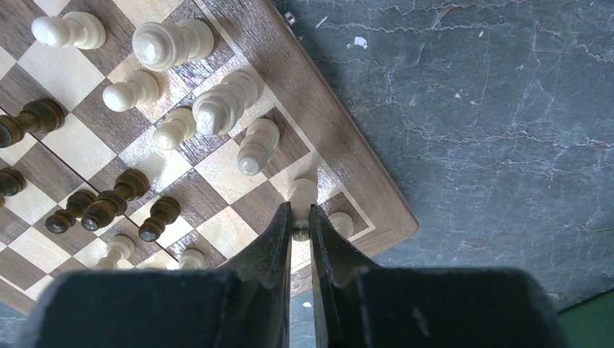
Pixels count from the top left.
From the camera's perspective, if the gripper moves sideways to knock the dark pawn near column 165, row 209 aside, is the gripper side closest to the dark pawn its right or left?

left

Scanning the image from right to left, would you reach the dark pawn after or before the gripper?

after

